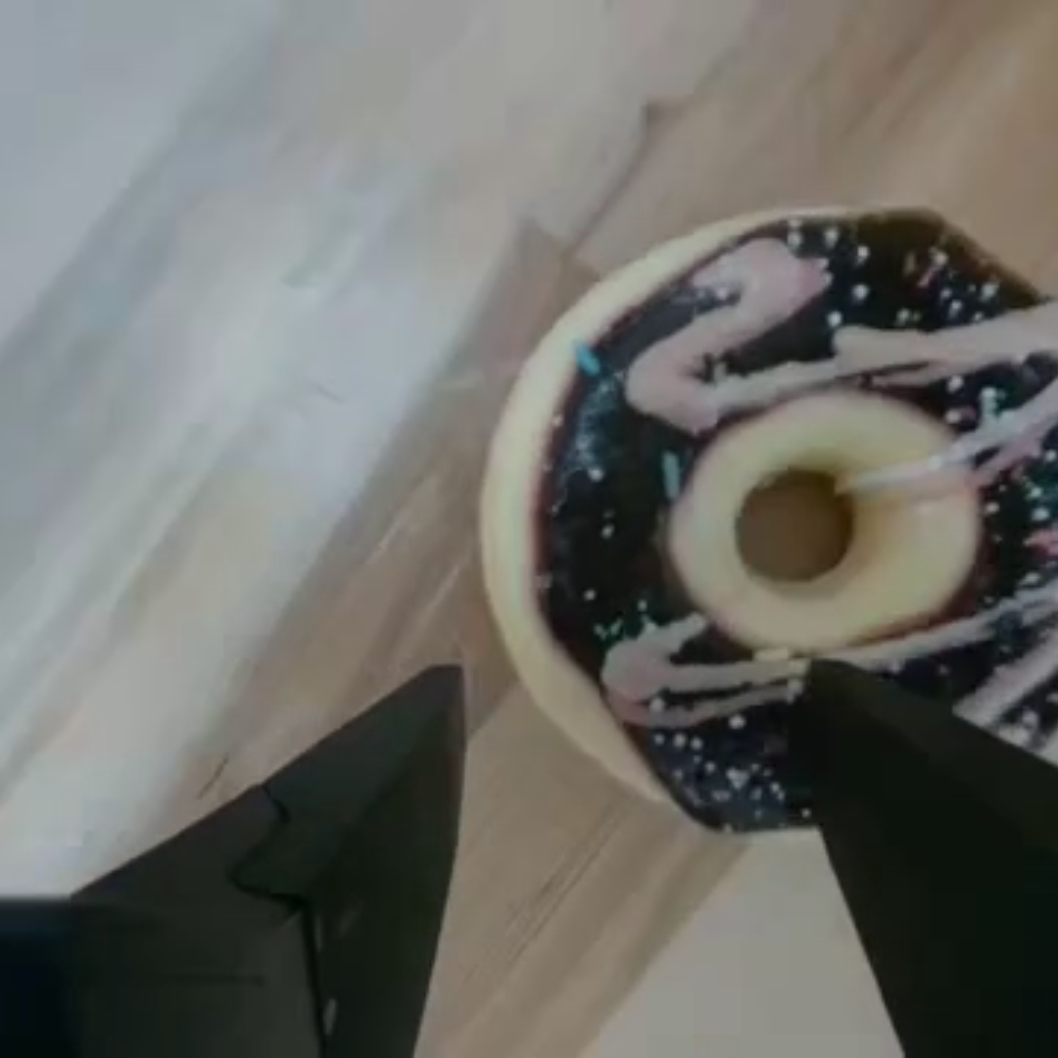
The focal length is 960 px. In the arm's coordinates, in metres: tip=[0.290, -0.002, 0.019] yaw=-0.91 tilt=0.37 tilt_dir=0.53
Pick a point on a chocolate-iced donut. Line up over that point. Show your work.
Chocolate-iced donut: at (803, 545)
Where the gripper would land: (646, 703)
Error right in the image ≈ 0.021 m
Error up in the image ≈ 0.018 m
Image right, in the arm's axes = (cos(yaw), sin(yaw)) = (cos(-0.91), sin(-0.91)) = (0.614, -0.790)
Image up, in the arm's axes = (-sin(yaw), cos(yaw)) = (0.790, 0.614)
Move = error right × image right + error up × image up = 0.021 × (0.614, -0.790) + 0.018 × (0.790, 0.614) = (0.027, -0.006) m
Goal = tip + move = (0.290, -0.002) + (0.027, -0.006) = (0.317, -0.008) m
Length of the move = √(0.027² + (-0.006)²) = 0.028 m
Lined up already (within 0.02 m)? 0.028 ≥ 0.02, so no
